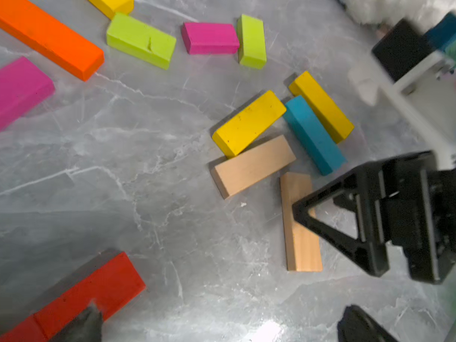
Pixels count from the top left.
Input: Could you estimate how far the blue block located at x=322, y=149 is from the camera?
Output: Approx. 282 mm
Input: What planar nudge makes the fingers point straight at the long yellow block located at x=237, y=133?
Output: 10 mm right, 11 mm up
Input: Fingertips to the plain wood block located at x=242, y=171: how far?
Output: Approx. 154 mm
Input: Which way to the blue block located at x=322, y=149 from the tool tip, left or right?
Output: Right
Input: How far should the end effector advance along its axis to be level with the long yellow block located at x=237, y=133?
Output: Approx. 177 mm
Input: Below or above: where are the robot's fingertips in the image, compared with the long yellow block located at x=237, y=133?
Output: Below
